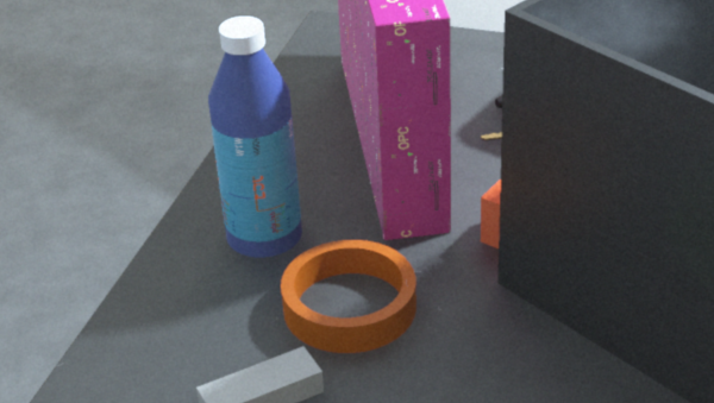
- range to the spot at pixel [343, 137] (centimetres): 111.0
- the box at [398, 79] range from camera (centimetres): 91.2
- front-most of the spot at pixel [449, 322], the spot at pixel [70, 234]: spot at pixel [449, 322]
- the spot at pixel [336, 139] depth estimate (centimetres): 110.7
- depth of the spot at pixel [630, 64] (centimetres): 76.0
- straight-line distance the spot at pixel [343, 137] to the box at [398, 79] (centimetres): 20.4
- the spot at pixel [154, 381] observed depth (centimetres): 88.4
